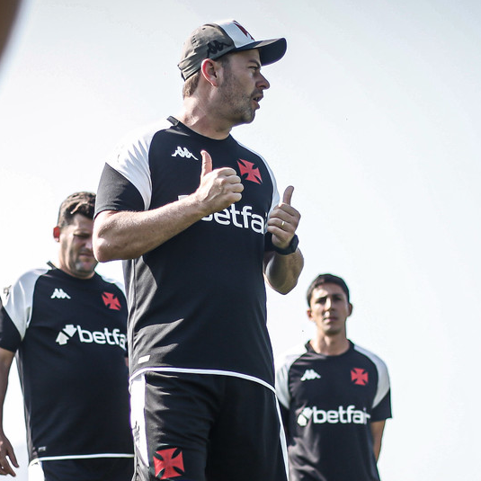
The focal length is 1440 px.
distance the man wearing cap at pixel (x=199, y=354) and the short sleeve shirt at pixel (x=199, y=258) As the crow flies, the man wearing cap at pixel (x=199, y=354) to the short sleeve shirt at pixel (x=199, y=258) is 0.25 m.
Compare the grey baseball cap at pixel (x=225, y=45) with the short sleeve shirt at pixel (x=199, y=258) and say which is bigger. If the grey baseball cap at pixel (x=225, y=45) and the short sleeve shirt at pixel (x=199, y=258) were placed side by side, the bigger would be the short sleeve shirt.
